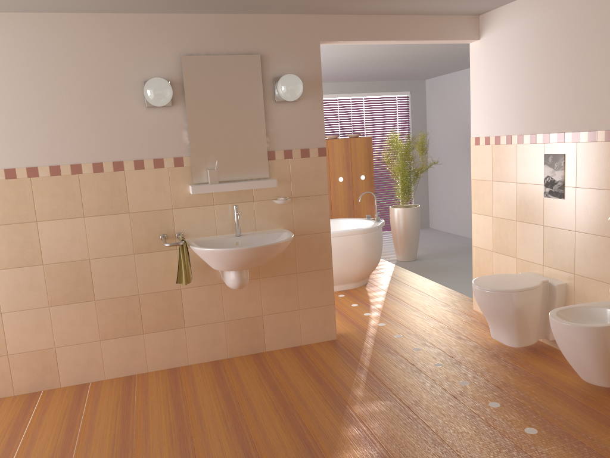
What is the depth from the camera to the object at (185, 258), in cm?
330.9
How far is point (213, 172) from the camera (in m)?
3.35
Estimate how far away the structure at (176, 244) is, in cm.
327.8
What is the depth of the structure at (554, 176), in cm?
331.8
